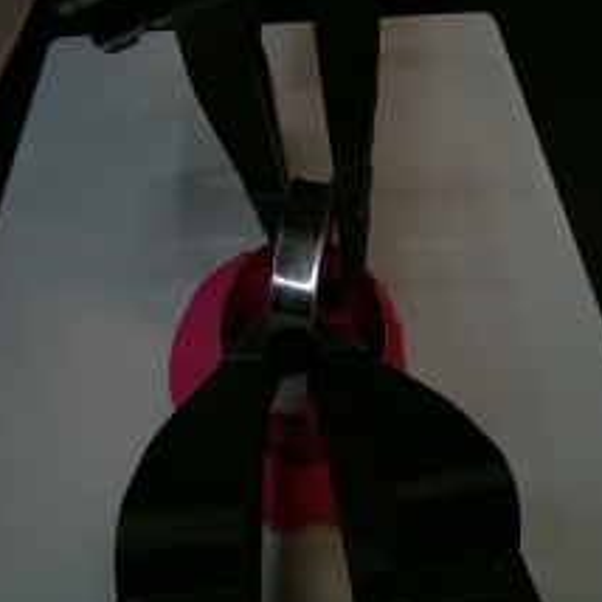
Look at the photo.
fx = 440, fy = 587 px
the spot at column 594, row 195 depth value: 8.7 in
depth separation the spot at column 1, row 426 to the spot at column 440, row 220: 1.5 in
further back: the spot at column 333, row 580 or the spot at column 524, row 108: The spot at column 524, row 108
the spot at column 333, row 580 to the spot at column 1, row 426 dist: 5.5 in
